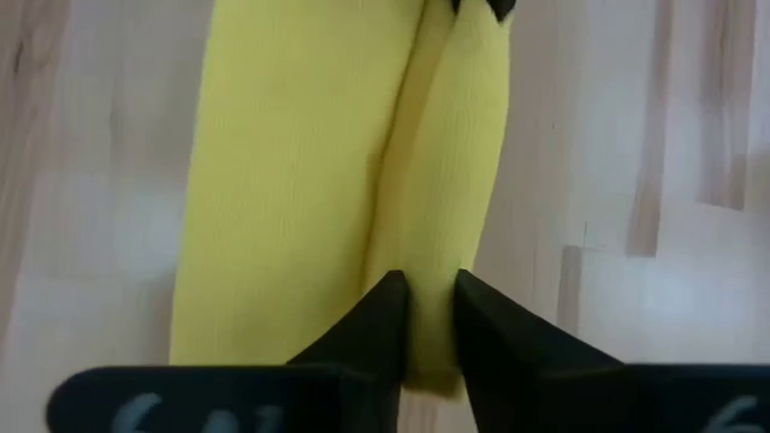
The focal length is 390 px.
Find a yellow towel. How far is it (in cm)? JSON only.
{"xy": [354, 89], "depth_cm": 12.0}
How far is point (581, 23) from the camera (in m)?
0.154
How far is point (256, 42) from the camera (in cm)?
11.9
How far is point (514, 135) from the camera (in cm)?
14.6
